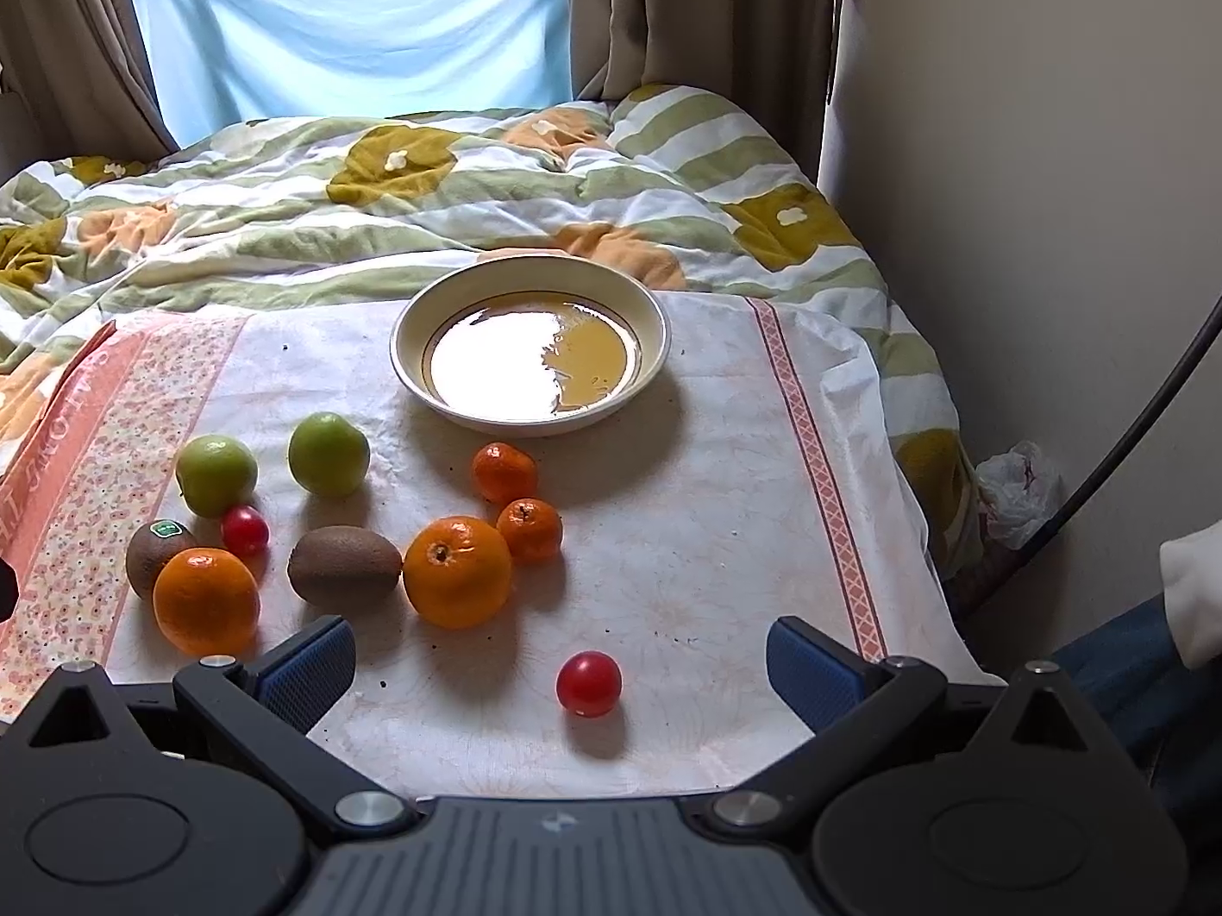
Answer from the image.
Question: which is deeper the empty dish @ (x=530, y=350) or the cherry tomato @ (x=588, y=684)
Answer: The empty dish

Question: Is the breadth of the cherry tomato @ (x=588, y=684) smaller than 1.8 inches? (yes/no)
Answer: Yes

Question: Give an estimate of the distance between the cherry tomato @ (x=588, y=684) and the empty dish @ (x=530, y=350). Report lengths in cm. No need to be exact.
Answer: 27 centimetres

